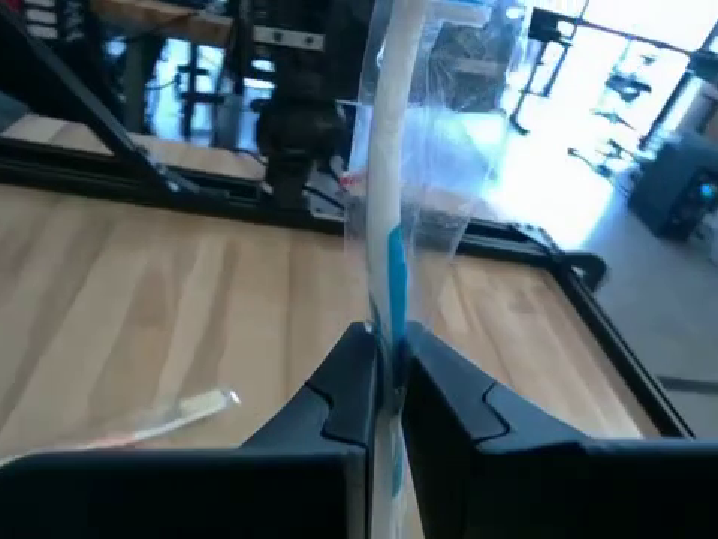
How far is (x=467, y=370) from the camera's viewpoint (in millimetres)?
79

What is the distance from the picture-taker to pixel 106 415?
1.078ft

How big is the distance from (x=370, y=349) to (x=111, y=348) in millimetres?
351

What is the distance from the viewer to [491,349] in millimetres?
491

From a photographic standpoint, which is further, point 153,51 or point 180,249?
point 153,51

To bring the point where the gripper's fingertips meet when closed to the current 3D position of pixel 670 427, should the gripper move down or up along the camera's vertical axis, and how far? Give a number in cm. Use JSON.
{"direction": "down", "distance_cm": 12.7}

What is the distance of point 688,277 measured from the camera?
2669 millimetres

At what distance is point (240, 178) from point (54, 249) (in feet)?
0.750

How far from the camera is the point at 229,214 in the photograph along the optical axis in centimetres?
55.8

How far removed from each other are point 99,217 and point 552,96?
4.239m

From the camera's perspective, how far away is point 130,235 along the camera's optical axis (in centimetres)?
49.2

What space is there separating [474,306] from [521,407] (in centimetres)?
48.8

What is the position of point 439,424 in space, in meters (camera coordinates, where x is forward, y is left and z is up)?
(0.070, -0.011, -0.022)

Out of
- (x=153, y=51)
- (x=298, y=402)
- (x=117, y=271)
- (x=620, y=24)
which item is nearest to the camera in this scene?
(x=298, y=402)

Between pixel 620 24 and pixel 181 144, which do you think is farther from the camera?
pixel 620 24

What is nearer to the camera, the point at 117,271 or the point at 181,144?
the point at 117,271

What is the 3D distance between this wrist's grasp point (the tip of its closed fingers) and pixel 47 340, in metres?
0.358

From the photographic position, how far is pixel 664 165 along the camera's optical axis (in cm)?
308.4

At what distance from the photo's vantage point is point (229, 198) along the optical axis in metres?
0.560

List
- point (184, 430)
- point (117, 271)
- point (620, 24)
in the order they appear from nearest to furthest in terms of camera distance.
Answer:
point (184, 430) → point (117, 271) → point (620, 24)

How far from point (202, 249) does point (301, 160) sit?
0.146 meters

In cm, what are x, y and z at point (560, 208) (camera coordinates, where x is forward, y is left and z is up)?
(298.0, -122.6, 37.1)

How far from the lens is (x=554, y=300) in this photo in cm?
59.6

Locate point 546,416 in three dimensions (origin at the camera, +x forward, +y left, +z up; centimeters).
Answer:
(6.5, -2.5, -2.0)

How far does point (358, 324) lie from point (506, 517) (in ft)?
0.190

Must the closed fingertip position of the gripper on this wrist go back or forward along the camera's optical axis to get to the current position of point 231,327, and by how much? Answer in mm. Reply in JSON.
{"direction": "forward", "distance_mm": 316}

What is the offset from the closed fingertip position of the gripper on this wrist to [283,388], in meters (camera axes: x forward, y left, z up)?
(0.278, 0.069, -0.078)
